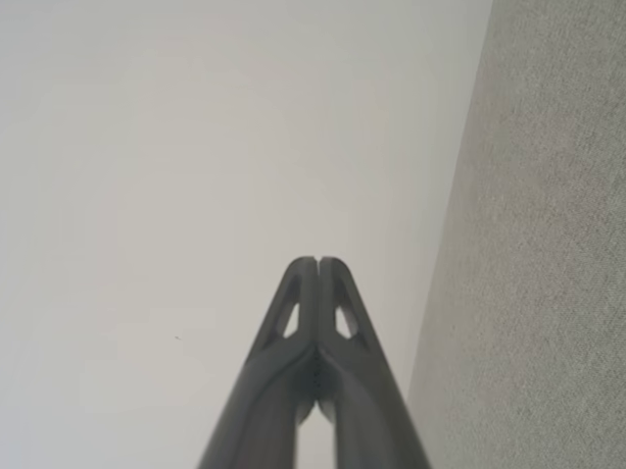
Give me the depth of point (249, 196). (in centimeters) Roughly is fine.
about 57 centimeters
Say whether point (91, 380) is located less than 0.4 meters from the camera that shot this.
no
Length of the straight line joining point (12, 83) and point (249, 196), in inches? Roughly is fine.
about 11 inches
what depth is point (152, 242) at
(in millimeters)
about 593 millimeters
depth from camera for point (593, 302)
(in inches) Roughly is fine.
about 8 inches
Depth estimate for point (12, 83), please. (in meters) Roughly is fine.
about 0.50 meters
